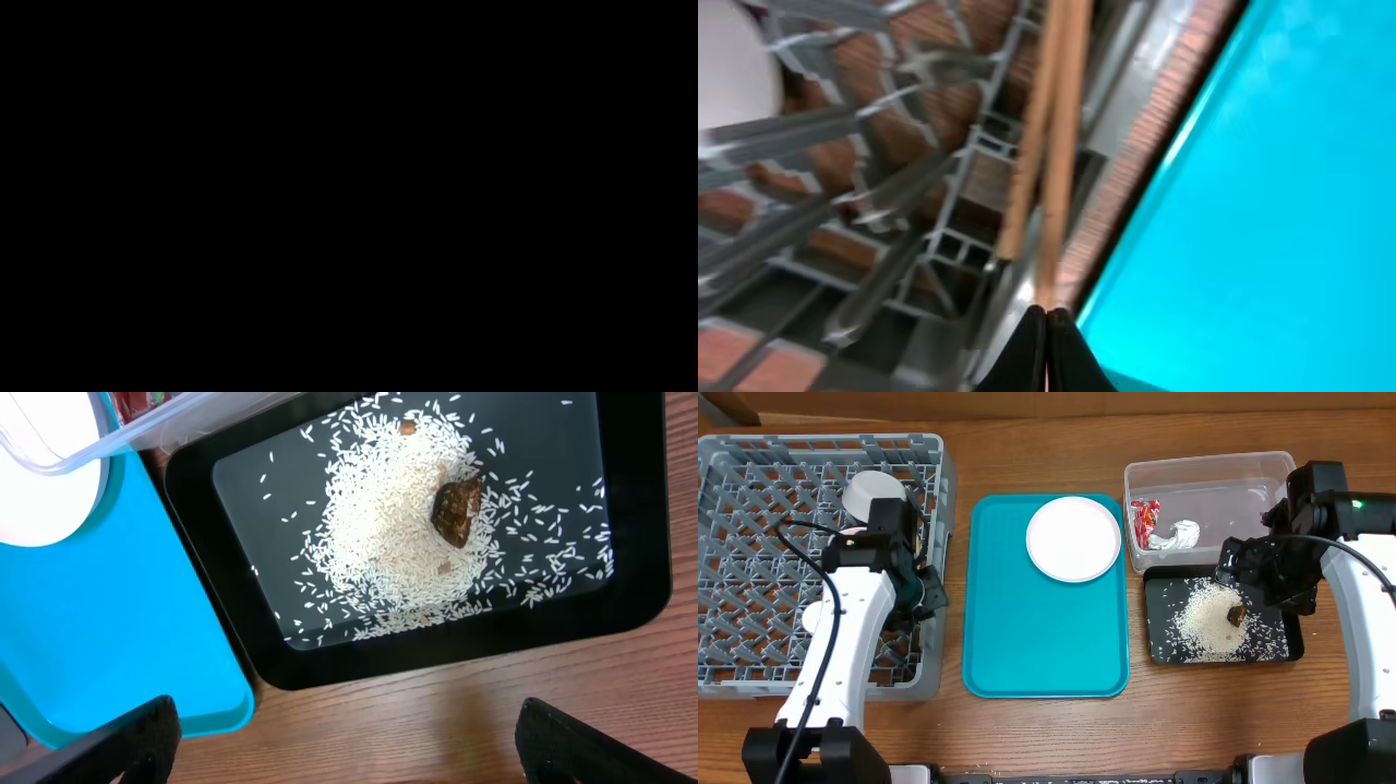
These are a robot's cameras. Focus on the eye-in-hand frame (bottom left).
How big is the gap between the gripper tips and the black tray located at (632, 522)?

It measures 22.4 centimeters.

